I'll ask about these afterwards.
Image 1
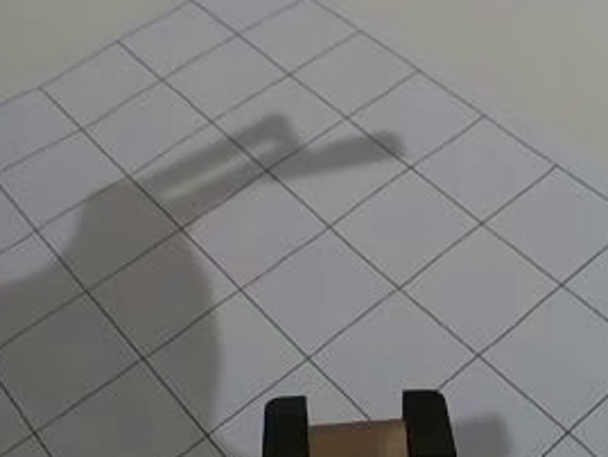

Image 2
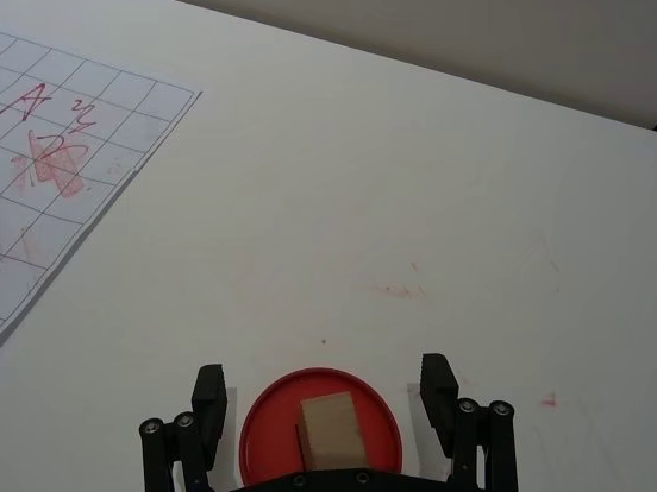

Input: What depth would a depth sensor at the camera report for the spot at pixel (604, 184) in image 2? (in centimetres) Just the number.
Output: 29.0
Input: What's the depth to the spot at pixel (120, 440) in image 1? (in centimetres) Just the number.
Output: 21.1
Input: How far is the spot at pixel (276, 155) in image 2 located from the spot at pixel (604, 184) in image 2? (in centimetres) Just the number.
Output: 20.0
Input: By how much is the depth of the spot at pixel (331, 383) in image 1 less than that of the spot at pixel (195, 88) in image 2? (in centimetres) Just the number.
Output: 8.0
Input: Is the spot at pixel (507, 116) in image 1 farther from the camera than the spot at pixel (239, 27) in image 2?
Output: No.
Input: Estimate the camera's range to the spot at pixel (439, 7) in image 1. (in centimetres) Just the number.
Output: 27.6
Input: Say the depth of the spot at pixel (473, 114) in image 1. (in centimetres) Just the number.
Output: 24.9
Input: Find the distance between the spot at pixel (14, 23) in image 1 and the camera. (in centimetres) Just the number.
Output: 30.4
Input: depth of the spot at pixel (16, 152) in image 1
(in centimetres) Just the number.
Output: 26.6
